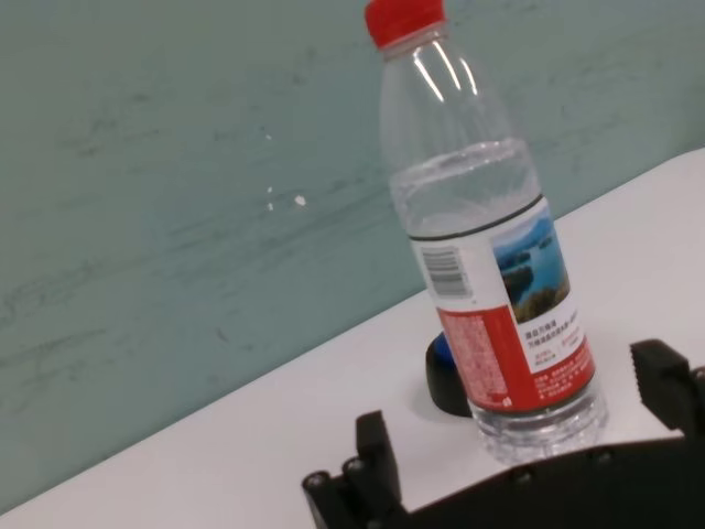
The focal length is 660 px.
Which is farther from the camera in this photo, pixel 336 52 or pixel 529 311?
pixel 336 52

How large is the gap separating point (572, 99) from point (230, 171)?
361 millimetres

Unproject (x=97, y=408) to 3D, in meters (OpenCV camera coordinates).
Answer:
(-0.202, 0.101, 0.513)

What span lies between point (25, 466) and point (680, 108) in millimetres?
728

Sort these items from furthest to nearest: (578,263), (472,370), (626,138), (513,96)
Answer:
(626,138) → (513,96) → (578,263) → (472,370)

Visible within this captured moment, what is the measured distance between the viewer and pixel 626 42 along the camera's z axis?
69.6 cm

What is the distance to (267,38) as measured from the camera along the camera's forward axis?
1.746 ft

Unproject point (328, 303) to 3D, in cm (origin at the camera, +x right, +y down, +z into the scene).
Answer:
(-2.8, 2.4, 58.6)

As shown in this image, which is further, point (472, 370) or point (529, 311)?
point (472, 370)

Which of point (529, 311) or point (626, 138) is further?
point (626, 138)

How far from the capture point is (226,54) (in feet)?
1.71

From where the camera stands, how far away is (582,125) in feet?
2.25

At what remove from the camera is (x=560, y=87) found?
66.6 cm

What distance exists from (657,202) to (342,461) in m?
0.41

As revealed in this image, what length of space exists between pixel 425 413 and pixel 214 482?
0.14 m

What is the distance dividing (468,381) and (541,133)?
416 mm

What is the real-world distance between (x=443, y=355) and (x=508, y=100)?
337 millimetres

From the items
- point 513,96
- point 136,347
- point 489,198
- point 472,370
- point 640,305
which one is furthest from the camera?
point 513,96

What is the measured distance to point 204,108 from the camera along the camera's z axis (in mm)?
518

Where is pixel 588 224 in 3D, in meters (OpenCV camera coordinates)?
(0.219, -0.050, 0.637)

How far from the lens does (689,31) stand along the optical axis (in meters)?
0.73

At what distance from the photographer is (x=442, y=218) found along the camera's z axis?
11.13 inches

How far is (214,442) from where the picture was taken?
479 mm
